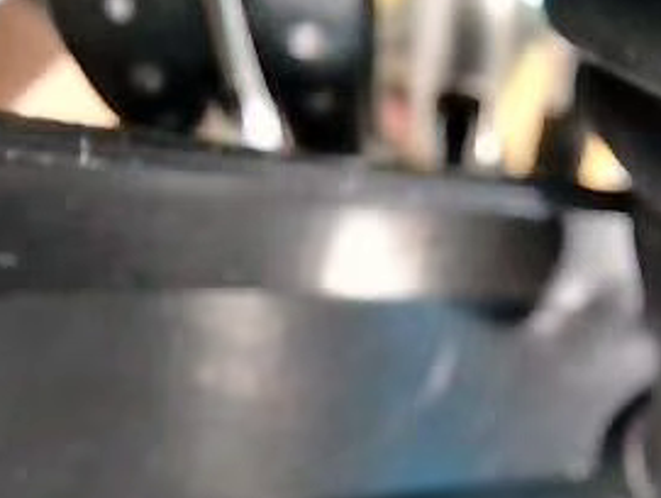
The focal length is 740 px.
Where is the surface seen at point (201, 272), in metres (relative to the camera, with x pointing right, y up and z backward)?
(-0.017, -0.003, -0.099)

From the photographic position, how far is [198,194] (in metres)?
0.09

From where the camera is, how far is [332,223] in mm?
101

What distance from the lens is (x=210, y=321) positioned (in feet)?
0.48

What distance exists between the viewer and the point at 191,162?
9.1cm

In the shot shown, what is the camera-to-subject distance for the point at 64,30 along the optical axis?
99 mm

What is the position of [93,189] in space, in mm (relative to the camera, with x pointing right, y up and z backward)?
(-28, 7, -89)

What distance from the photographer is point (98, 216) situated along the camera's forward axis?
0.299 feet

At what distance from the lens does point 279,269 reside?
102 mm

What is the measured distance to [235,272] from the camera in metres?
0.10

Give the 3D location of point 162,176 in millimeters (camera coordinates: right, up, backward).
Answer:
(-20, 9, -90)

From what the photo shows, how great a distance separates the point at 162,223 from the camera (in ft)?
0.31
